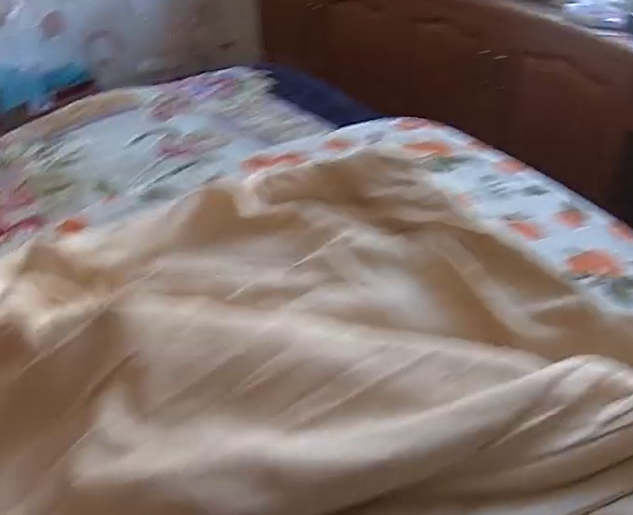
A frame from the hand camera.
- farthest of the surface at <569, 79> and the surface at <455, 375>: surface at <569, 79>
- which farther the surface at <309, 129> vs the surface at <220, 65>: surface at <220, 65>
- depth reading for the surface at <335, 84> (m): 1.91
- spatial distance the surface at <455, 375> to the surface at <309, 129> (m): 0.96
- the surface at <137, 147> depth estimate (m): 1.07
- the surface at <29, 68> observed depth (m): 1.68
